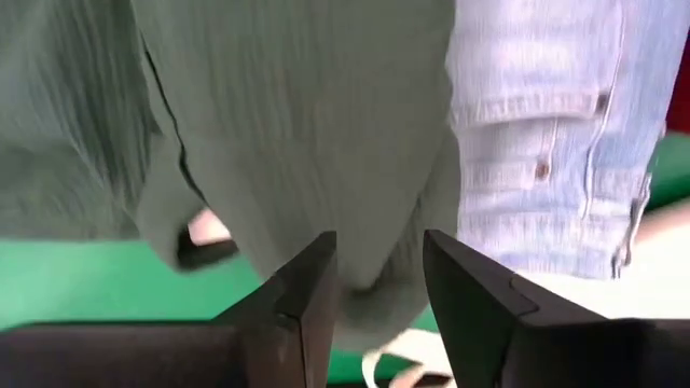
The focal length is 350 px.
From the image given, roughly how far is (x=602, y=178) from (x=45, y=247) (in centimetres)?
37.1

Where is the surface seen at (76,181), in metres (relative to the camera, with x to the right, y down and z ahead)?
(-0.156, -0.008, 0.202)

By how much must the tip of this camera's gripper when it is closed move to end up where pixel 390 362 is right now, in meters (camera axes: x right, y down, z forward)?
(0.031, 0.129, 0.199)

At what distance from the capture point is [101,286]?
0.888 feet

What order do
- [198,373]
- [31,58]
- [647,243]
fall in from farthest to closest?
[647,243]
[31,58]
[198,373]

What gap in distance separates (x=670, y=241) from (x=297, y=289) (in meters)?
0.324

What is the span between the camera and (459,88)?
0.190 m

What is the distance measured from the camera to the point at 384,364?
12.15 inches

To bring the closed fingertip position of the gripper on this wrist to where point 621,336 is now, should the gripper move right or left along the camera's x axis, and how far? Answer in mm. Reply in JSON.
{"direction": "right", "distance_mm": 21}

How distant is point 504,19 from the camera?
178 millimetres

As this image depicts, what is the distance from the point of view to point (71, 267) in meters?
0.262

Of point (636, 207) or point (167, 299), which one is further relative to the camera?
point (167, 299)

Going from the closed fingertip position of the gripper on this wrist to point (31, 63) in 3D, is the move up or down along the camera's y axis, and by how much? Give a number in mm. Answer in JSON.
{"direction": "up", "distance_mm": 79}

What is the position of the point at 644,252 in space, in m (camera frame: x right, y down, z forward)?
(0.231, 0.044, 0.267)

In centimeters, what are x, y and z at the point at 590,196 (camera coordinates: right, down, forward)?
(14.2, 0.1, 20.0)

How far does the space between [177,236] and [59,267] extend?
0.122 m

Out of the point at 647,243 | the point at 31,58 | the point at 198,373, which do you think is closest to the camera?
the point at 198,373

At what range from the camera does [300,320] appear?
0.060 metres

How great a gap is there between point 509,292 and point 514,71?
15.6cm

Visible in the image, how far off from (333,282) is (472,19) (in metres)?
0.157

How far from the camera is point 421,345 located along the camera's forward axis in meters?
0.298

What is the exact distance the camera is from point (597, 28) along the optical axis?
0.583 feet

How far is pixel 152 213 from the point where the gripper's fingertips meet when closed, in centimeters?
15.6

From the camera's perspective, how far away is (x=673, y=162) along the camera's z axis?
0.851 feet

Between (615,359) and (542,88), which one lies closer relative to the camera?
(615,359)

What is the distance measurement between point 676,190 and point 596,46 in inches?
6.65

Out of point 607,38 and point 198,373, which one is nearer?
point 198,373
